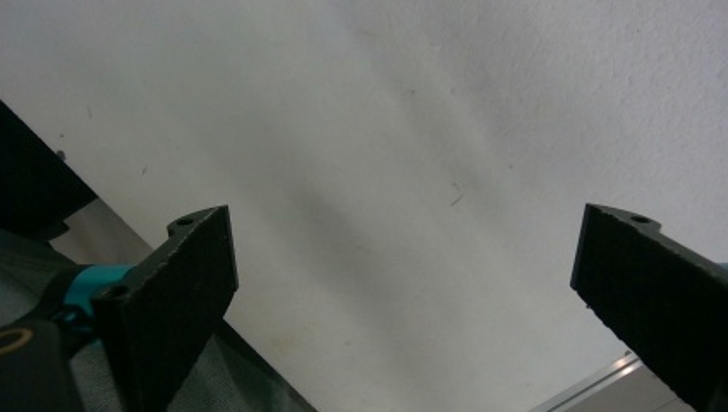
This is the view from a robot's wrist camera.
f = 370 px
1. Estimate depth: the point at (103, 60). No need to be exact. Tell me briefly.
Estimated at 18 cm.
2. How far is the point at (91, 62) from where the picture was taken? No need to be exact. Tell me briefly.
About 18 cm.
